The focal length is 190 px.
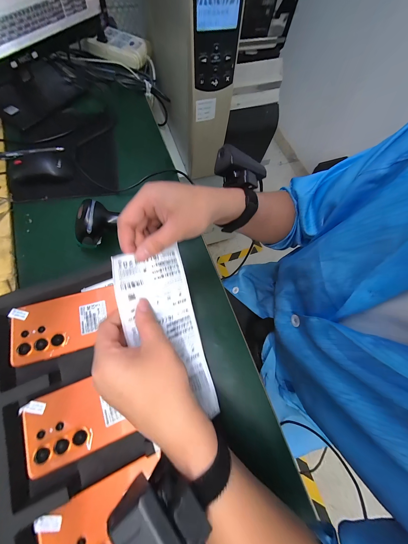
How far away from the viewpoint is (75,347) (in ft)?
0.849

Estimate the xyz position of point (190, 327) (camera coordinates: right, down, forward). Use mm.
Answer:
(-16, 70, 242)

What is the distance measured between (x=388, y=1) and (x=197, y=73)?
0.680 meters

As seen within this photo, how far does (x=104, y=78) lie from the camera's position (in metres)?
0.530

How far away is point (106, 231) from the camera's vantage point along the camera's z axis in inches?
13.18

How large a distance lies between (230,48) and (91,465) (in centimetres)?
66.2

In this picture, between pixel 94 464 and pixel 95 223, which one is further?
pixel 95 223

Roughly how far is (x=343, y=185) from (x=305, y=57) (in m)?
0.571

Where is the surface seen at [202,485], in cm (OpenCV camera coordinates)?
(-0.1, 15.6, 14.1)

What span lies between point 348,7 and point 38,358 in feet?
3.202

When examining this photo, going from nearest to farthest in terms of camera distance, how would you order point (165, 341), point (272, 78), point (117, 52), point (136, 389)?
point (136, 389) → point (165, 341) → point (272, 78) → point (117, 52)

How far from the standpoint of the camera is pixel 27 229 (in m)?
0.367

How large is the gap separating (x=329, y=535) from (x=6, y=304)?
446 millimetres

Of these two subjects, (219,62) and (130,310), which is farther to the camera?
(219,62)

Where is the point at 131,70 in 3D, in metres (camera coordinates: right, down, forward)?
(-0.209, -0.581, 0.557)

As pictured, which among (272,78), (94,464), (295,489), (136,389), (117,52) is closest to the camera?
(136,389)

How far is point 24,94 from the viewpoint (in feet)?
1.560

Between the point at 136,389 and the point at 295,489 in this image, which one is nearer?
the point at 136,389

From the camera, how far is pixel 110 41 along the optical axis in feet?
1.884

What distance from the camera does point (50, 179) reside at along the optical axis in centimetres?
39.5

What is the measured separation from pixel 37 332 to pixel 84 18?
0.762 metres

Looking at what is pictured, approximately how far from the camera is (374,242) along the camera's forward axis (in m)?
0.204

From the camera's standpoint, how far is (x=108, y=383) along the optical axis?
0.490 feet
